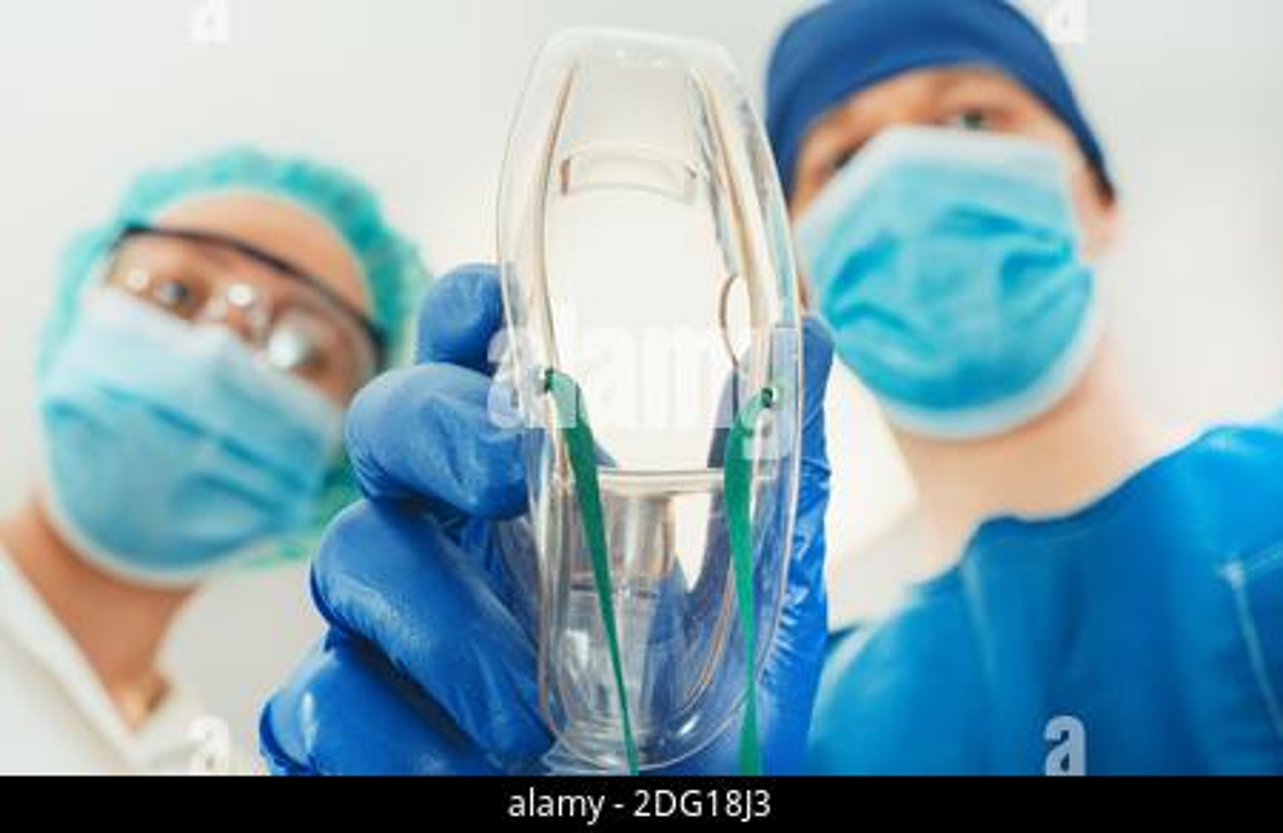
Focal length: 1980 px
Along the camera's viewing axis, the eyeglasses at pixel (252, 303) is 91.8 cm out.
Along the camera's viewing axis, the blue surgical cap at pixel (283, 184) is 93.1 cm out.
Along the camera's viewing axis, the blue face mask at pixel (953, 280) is 93.8 cm out.
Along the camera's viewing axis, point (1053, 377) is 93.9 cm out.
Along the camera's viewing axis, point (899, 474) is 93.5 cm out.
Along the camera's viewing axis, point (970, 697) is 92.9 cm out.
